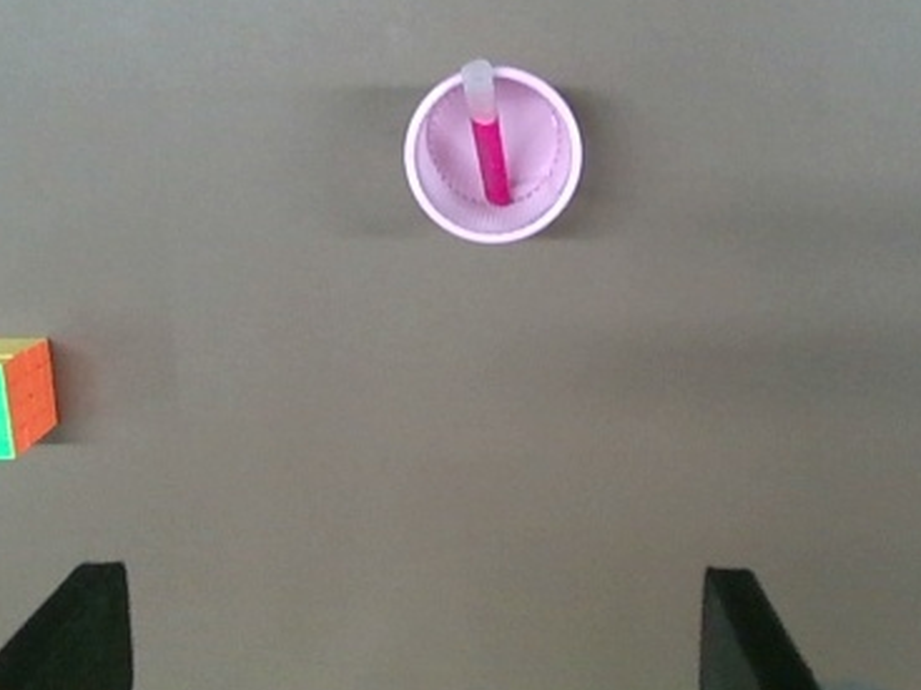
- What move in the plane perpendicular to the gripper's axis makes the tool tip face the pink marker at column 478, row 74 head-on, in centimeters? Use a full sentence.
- The alignment correction needed for the pink marker at column 478, row 74 in the tool frame is 1.1 cm right and 12.5 cm up.
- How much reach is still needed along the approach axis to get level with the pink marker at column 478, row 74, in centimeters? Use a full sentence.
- The gripper's remaining advance to be level with the pink marker at column 478, row 74 is 32.6 cm.
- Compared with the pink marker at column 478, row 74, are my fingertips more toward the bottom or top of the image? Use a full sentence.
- The fingertips are closer to the bottom edge than the pink marker at column 478, row 74.
